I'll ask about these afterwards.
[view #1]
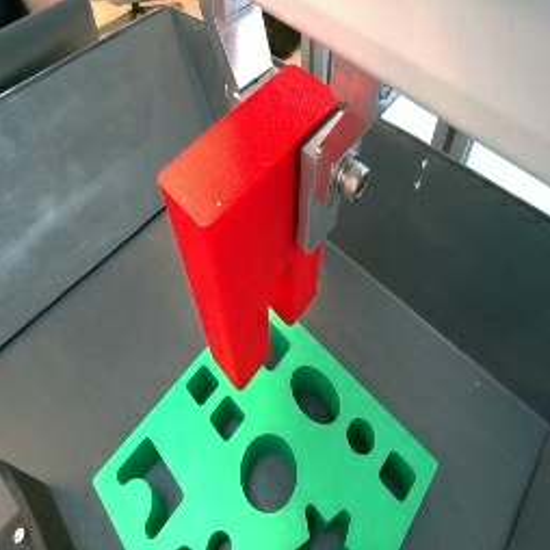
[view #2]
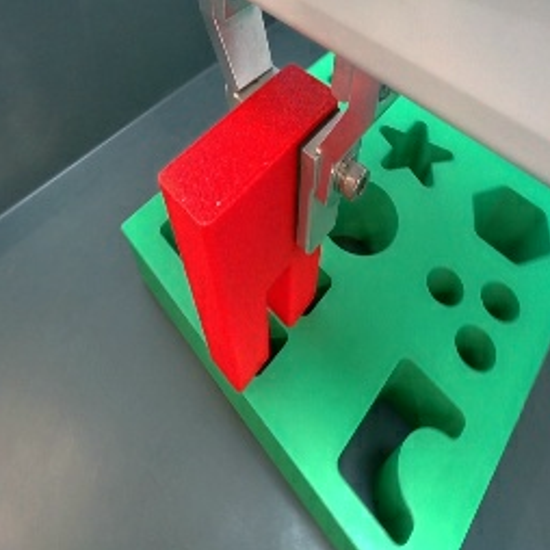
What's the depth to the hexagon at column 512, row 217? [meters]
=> 0.250 meters from the camera.
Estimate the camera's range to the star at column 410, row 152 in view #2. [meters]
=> The camera is 0.284 meters from the star at column 410, row 152 in view #2.
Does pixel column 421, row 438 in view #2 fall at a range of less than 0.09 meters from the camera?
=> no
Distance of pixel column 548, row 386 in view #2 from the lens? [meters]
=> Somewhere near 0.231 meters.
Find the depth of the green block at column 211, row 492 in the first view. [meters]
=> Maybe 0.307 meters.
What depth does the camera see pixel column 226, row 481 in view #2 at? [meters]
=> I'd estimate 0.205 meters.
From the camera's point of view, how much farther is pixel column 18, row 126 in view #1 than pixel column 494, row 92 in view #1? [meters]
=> That's about 0.375 meters.
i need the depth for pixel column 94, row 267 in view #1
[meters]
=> Roughly 0.496 meters from the viewpoint.
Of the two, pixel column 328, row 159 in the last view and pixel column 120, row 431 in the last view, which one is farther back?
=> That's pixel column 120, row 431 in the last view.
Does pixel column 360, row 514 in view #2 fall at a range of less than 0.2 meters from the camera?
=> yes
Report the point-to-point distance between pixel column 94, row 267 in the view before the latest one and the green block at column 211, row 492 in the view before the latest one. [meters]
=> roughly 0.324 meters
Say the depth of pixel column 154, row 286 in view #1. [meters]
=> 0.480 meters from the camera.
